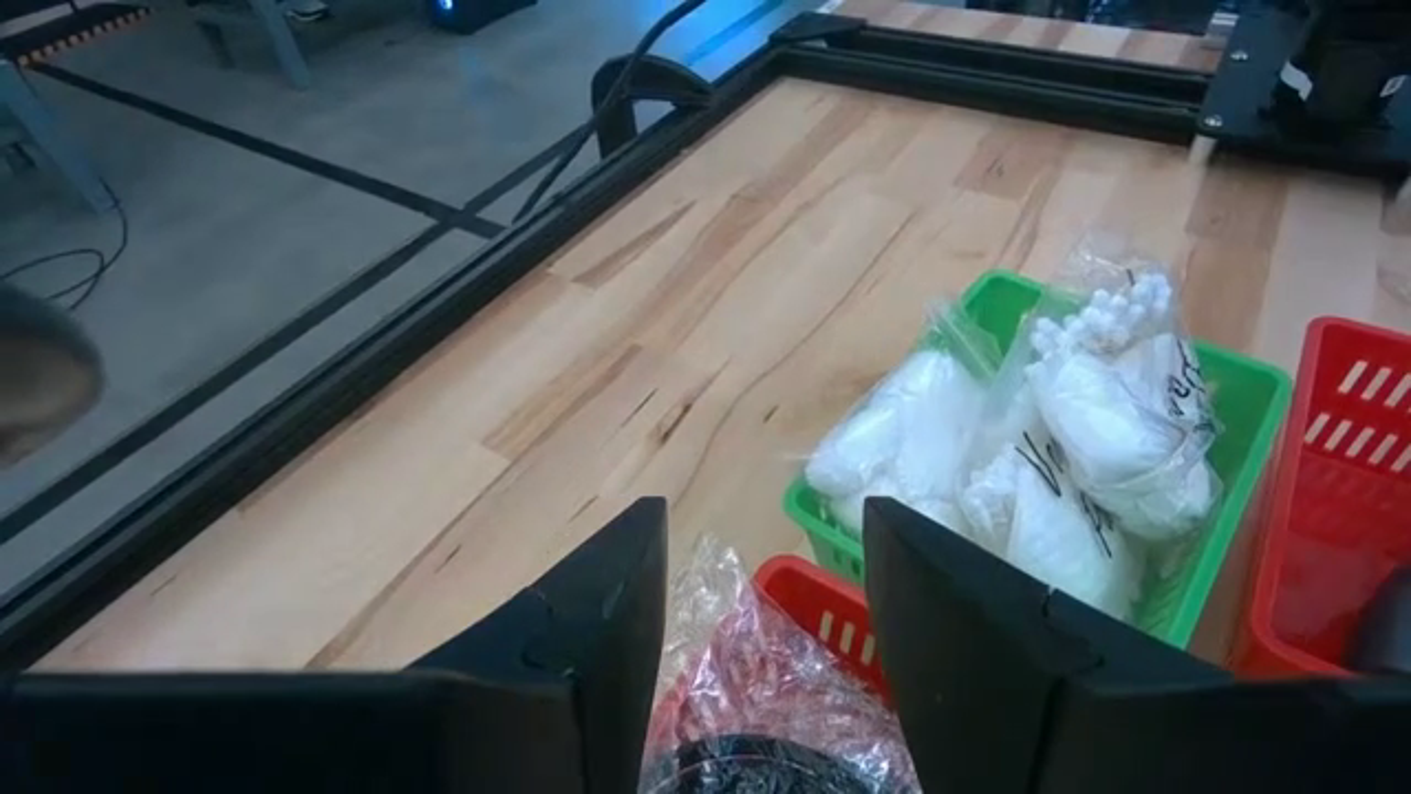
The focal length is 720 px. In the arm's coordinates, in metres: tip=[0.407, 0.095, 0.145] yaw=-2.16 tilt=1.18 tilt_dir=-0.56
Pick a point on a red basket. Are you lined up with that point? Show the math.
Red basket: at (1339, 499)
Where the gripper would land if lowered vertically: (785, 725)
Error right in the picture ~ 0.220 m
Error up in the picture ~ 0.107 m
Picture right, in the arm's axes = (cos(yaw), sin(yaw)) = (cos(-2.16), sin(-2.16)) = (-0.556, -0.831)
Picture up, in the arm's axes = (-sin(yaw), cos(yaw)) = (0.831, -0.556)
Move = error right * picture right + error up * picture up = 0.220 * (-0.556, -0.831) + 0.107 * (0.831, -0.556) = (-0.033, -0.242) m
Goal = tip + move = (0.407, 0.095) + (-0.033, -0.242) = (0.374, -0.147) m
Distance to move = sqrt((-0.033)**2 + (-0.242)**2) = 0.244 m
Lined up (within 0.02 m)? 0.244 >= 0.02, so no
